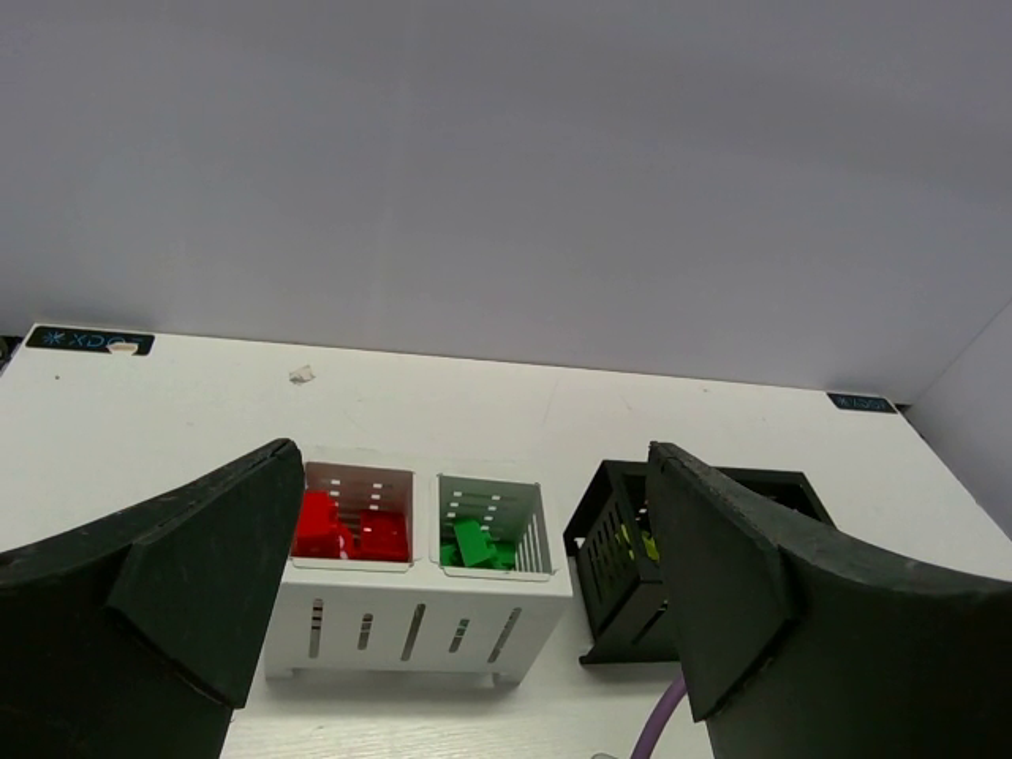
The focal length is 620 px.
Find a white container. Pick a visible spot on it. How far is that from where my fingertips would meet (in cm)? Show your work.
Where the fingertips would meet: at (471, 455), depth ≈ 14.9 cm
White container: at (419, 615), depth ≈ 39.2 cm
Ahead = object depth - fingertip depth = 39.2 - 14.9 = 24.3 cm
Right of the fingertips ≈ -4.2 cm
Down from the fingertips ≈ 12.9 cm
Distance = sqrt(ahead^2 + right^2 + down^2) = sqrt(24.3^2 + (-4.2)^2 + 12.9^2) = 27.8 cm
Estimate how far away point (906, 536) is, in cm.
69.9
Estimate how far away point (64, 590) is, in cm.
6.8
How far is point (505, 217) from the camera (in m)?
0.63
